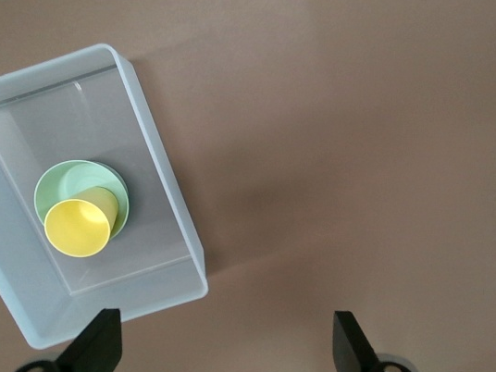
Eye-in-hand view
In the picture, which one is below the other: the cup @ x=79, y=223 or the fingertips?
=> the fingertips
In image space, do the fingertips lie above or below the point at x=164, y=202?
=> below
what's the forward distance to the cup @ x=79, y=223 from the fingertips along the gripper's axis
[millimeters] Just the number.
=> 317
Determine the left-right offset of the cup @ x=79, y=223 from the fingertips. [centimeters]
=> 22.4 left
